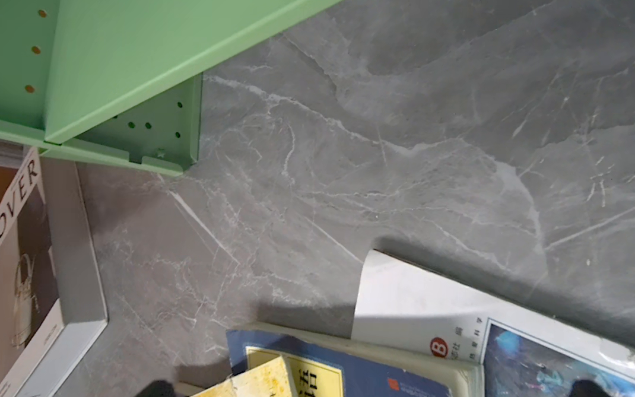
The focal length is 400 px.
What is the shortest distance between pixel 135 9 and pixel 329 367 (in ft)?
0.78

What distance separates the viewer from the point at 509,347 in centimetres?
19.6

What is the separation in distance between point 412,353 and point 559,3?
207 millimetres

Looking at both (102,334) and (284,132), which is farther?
(102,334)

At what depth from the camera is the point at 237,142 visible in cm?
37.9

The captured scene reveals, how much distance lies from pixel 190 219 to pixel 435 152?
257 millimetres

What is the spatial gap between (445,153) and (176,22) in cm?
17.0

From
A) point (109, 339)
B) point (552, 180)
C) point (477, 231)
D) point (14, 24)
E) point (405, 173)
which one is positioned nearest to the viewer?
point (552, 180)

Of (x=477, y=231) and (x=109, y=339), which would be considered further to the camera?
(x=109, y=339)

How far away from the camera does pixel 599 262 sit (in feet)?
0.60

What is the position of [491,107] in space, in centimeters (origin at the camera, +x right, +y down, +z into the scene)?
(10.6, -5.2, 22.9)

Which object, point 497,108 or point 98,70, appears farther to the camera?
point 98,70

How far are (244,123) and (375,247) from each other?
17.9 centimetres

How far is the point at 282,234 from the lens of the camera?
1.072ft

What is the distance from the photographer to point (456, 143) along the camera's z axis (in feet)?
0.79

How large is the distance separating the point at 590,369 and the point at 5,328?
0.61 metres

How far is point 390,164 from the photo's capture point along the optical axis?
26.9 cm

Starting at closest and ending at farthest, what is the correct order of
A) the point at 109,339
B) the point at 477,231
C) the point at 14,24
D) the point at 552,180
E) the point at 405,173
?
the point at 552,180 → the point at 477,231 → the point at 405,173 → the point at 14,24 → the point at 109,339

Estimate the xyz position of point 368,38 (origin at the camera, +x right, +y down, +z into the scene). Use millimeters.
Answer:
(40, -115, 297)

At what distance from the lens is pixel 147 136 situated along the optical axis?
38.6 centimetres

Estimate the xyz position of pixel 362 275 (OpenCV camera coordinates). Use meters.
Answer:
(0.030, 0.046, 0.258)

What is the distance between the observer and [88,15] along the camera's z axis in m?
0.30

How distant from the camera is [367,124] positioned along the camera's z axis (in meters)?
0.29
